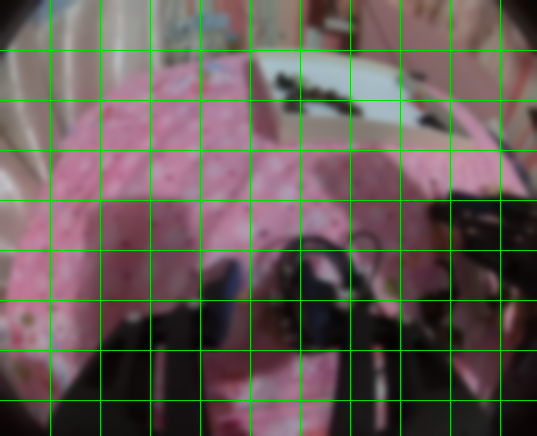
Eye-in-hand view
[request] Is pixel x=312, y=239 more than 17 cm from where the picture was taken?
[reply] No
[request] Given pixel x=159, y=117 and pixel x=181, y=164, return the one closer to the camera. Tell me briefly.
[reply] Closer: pixel x=181, y=164
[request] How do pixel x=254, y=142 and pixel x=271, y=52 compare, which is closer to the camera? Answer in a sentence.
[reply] Pretty sure it's pixel x=254, y=142.
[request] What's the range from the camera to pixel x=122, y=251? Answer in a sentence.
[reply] I'd estimate 12.1 cm.
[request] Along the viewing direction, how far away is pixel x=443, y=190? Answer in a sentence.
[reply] I'd estimate 16.8 cm.
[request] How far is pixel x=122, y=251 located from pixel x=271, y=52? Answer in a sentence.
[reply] The distance is about 36.4 cm.
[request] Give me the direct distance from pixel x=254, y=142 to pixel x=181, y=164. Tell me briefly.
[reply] approx 6.9 cm
